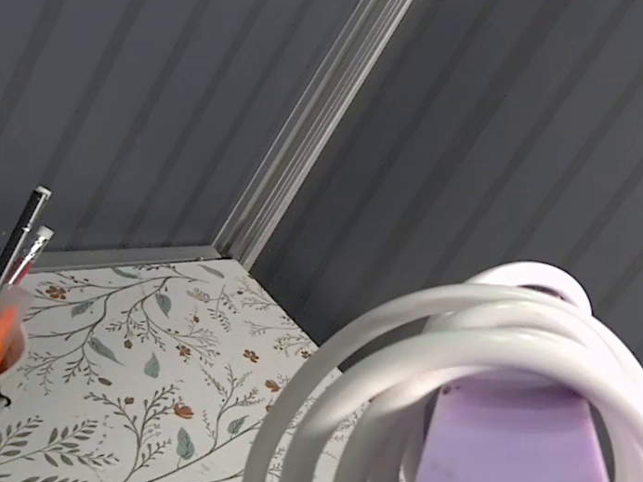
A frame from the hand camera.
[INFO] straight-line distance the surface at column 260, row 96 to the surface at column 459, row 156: 22.2 cm.
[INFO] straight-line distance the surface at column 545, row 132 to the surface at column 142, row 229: 44.2 cm.
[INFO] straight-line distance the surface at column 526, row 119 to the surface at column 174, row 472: 45.4 cm.
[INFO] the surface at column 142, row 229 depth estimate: 75.2 cm.
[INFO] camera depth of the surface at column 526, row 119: 65.0 cm.
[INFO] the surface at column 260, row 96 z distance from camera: 72.8 cm.
